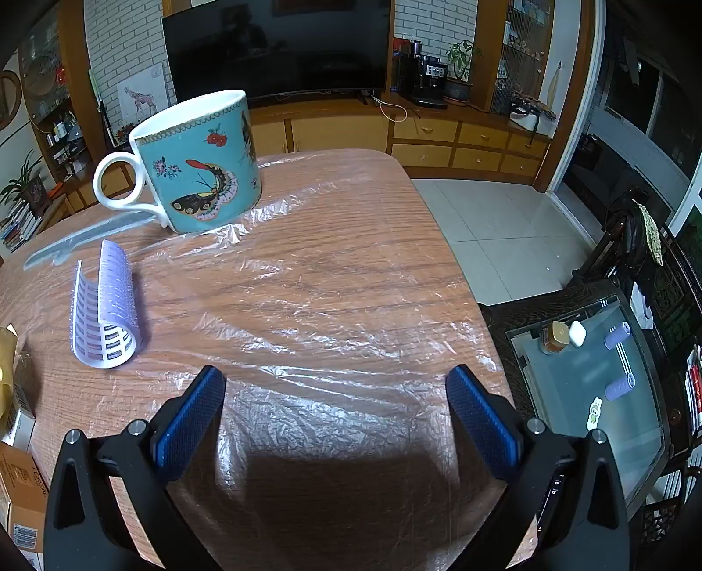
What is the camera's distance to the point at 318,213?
173 mm

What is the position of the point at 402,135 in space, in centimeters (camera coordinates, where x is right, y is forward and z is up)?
(37.6, 138.6, 97.2)

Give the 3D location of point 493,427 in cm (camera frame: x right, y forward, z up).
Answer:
(4.8, 6.7, -4.0)

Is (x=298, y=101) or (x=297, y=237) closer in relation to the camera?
(x=297, y=237)

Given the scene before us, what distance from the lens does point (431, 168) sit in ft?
5.24

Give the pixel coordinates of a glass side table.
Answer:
(584, 387)

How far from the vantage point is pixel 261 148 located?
1315mm

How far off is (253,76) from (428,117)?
3.422 ft

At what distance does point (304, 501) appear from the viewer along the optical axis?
0.08m

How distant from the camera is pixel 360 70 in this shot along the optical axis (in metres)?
1.15

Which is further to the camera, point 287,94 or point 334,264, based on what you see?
point 287,94

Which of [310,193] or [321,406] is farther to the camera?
[310,193]

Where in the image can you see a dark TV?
(277, 48)

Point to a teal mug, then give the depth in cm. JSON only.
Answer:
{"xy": [200, 165], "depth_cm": 13.0}

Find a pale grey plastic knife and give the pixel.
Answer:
(91, 235)

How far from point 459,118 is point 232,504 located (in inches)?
74.63

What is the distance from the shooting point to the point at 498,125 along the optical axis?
52.70 inches

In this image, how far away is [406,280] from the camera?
0.463 feet

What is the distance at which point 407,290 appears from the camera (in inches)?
5.41

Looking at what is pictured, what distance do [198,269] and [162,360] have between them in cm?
5.9

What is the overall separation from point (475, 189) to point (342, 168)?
1.84 m

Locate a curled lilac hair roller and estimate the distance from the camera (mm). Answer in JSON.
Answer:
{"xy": [108, 310], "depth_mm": 96}
